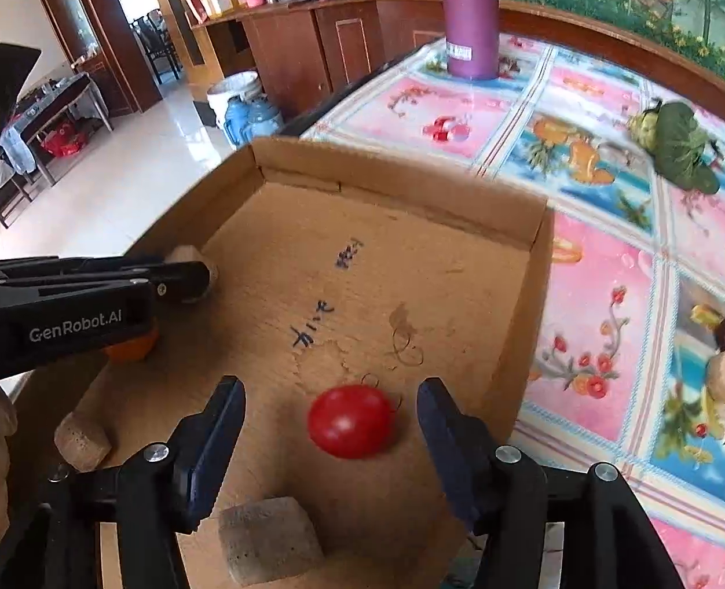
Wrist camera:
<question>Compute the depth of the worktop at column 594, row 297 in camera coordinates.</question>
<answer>The depth is 16.8 cm.</answer>
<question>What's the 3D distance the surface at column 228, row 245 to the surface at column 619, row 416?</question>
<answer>Around 24.5 cm.</answer>
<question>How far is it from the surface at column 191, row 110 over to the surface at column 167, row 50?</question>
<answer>I get 164.3 cm.</answer>
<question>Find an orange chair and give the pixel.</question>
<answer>This image doesn't seem to have an orange chair in it.</answer>
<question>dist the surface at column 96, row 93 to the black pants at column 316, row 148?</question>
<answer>I don't see the black pants anywhere in the frame.</answer>
